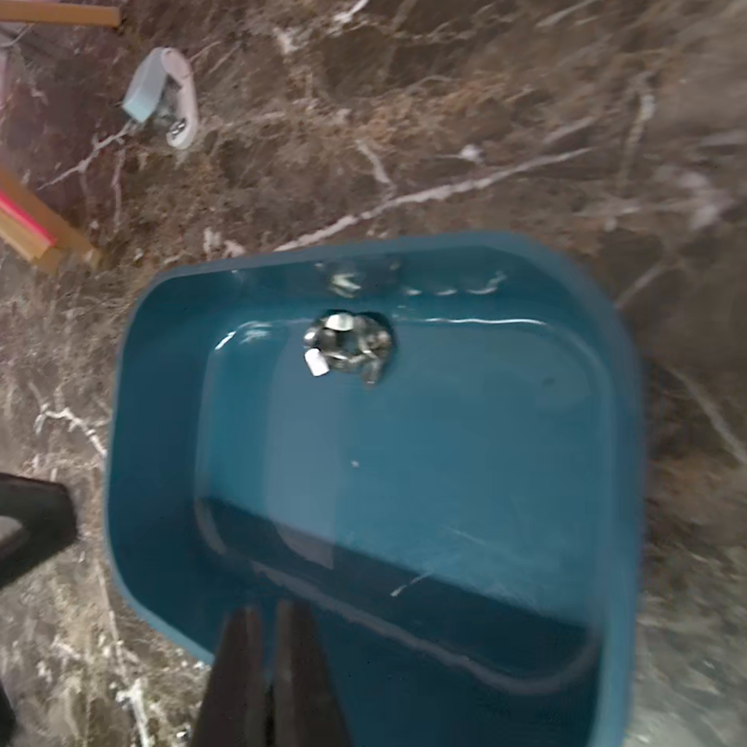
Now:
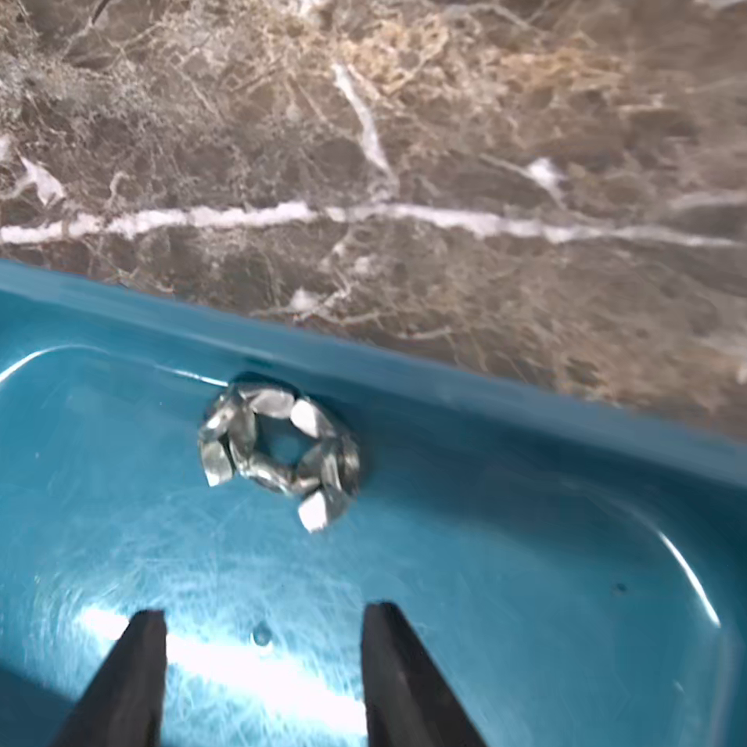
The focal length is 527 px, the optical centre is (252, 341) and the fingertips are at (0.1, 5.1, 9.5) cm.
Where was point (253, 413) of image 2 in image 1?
[331, 329]
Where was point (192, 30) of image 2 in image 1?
[291, 150]
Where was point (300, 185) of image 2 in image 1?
[348, 207]
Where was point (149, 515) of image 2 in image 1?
[291, 402]
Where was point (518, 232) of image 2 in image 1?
[461, 190]
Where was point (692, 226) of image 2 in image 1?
[560, 149]
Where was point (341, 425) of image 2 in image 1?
[377, 323]
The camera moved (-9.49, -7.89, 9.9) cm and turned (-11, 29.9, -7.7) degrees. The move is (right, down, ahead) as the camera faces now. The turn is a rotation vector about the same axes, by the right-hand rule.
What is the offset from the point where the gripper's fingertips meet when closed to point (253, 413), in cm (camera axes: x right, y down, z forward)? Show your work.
Match in image 1: (331, 329)
Lens distortion: small
Without the rotation = (331, 329) rotated by (11, -29.9, 7.7) degrees = (53, 212)
Parallax in y = 212 - 413 = -201 px
Pixels from centre = 212 - 341 = -129 px
Depth = (focal length × move down - pixels from centre × move ahead) / parallax = (527 × (-7.89) - (-129) × 9.9) / (-201) = (-4158.03 - (-1277.1)) / (-201) = -2880.93 / (-201) = 14.3 cm
Right of the camera ≈ 0.0 cm
Down from the camera ≈ 1.8 cm
From the fingertips = (right, down, depth) - fingertips = (0.0, 1.8, 14.3) - (0.1, 5.1, 9.5) = (-0.1, -3.3, 4.8) cm
Would closing now pinch that exact spot? no
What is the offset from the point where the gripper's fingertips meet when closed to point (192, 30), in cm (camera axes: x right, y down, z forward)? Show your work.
Match in image 1: (291, 150)
Lens distortion: small
Without the rotation = (291, 150) rotated by (11, -29.9, 7.7) degrees = (28, -15)
Parallax in x = 28 - 192 = -164 px
Pixels from centre = 28 - 252 = -224 px
Depth = (focal length × move right - pixels from centre × move ahead) / parallax = (527 × (-9.49) - (-224) × 9.9) / (-164) = (-5001.23 - (-2217.6)) / (-164) = -2783.63 / (-164) = 17.0 cm
Right of the camera ≈ -1.9 cm
Down from the camera ≈ -9.4 cm
From the fingertips = (right, down, depth) - fingertips = (-1.9, -9.4, 17.0) - (0.1, 5.1, 9.5) = (-2.0, -14.5, 7.5) cm
Would closing now pinch that exact spot? no
